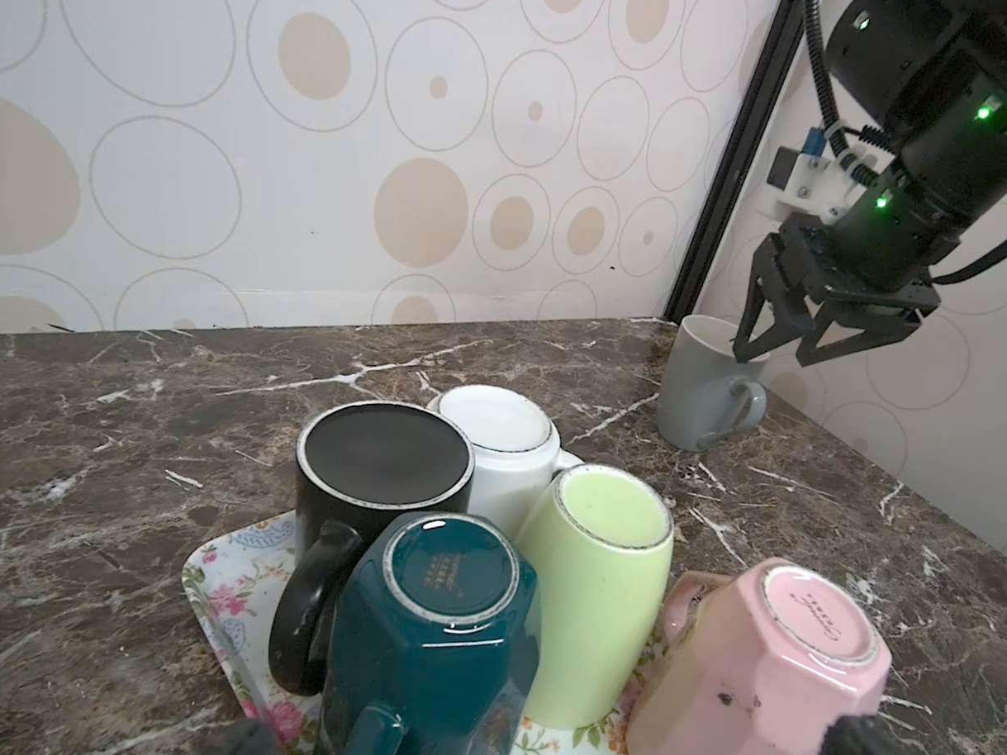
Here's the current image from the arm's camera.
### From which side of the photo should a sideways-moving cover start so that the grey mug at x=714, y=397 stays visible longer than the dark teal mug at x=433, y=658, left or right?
left

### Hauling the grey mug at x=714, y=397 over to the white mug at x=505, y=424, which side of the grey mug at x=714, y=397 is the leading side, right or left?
left

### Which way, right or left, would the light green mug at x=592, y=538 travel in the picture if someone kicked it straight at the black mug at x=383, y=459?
left

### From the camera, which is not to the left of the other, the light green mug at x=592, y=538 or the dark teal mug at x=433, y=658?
the light green mug

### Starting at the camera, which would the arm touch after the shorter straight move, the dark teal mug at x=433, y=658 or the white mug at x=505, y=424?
the dark teal mug

